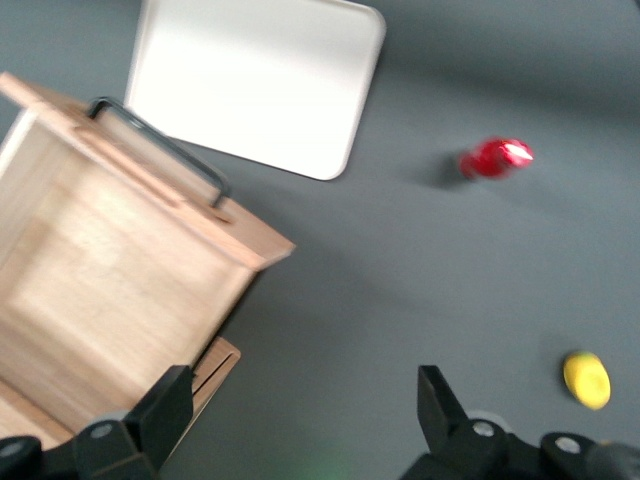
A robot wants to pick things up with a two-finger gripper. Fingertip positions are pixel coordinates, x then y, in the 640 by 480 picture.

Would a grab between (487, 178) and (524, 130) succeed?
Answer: Yes

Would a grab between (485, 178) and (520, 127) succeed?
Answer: Yes

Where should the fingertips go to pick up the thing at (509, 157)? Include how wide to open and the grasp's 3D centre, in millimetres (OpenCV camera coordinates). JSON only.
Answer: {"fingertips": [[498, 132], [507, 179]], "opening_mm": 56, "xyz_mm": [208, -98, 447]}

